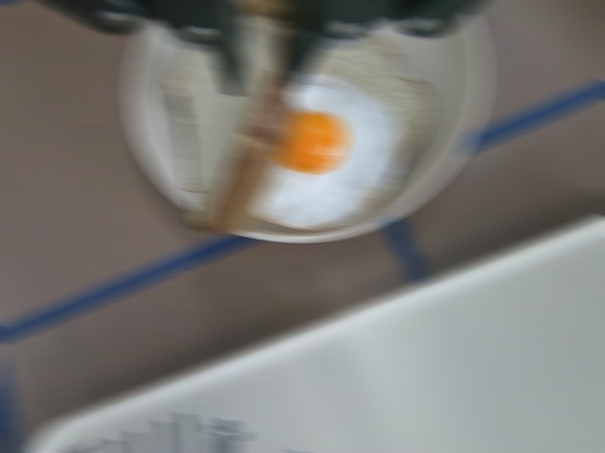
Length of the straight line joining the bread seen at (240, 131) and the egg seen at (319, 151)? 8.7 cm.
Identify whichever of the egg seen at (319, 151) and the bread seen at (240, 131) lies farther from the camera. The egg.
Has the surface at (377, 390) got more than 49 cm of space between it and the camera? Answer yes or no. No.
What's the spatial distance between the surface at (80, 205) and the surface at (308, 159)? 14.9 cm.
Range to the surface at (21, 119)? 29.1 cm.
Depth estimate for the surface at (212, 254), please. 25.3 cm.
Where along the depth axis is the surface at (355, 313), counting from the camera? 22.8 cm.
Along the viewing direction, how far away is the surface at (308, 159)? 22.5 cm.
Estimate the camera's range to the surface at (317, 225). 22.7 cm.
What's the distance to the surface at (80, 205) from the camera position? 27.1 cm.
